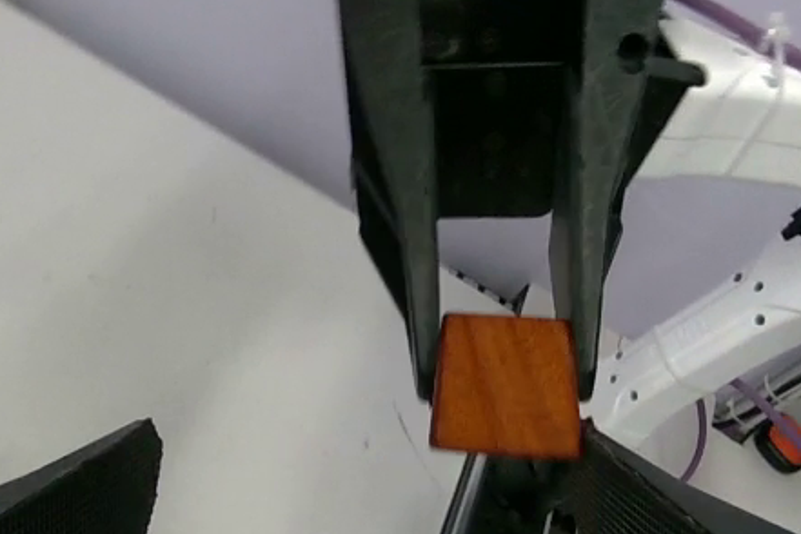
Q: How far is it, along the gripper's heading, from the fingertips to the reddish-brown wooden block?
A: That'd be 0.5 inches.
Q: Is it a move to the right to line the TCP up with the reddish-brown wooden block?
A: Yes.
